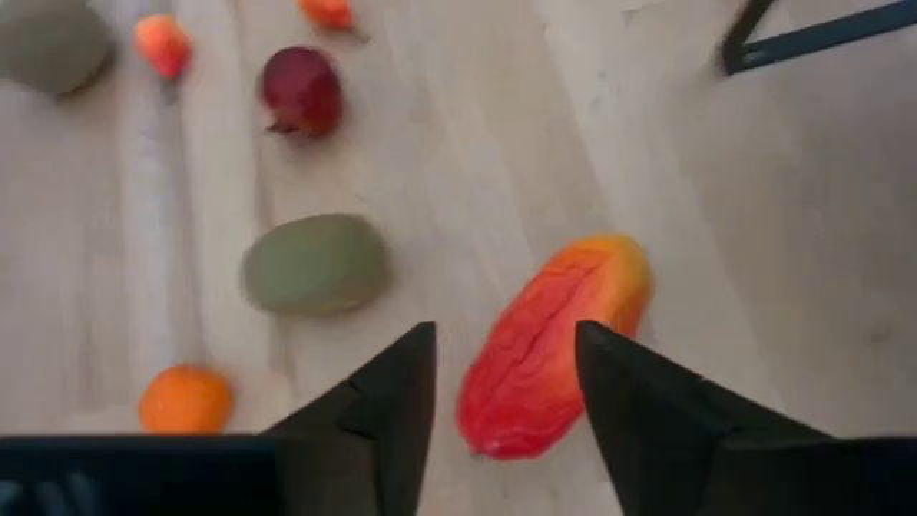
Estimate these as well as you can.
Q: Claim one: the wrinkled red-orange elongated toy fruit at pixel (x=520, y=399) sits left of the tiny orange fruit at pixel (x=186, y=402). Claim two: the wrinkled red-orange elongated toy fruit at pixel (x=520, y=399) sits right of the tiny orange fruit at pixel (x=186, y=402). Which claim is false, the second claim or the first claim?
(a) the second claim
(b) the first claim
A: b
Q: Would a gripper moving from the wrinkled red-orange elongated toy fruit at pixel (x=520, y=399) to the tiny orange fruit at pixel (x=186, y=402) need to go leftward in the frame?
(a) no
(b) yes
A: b
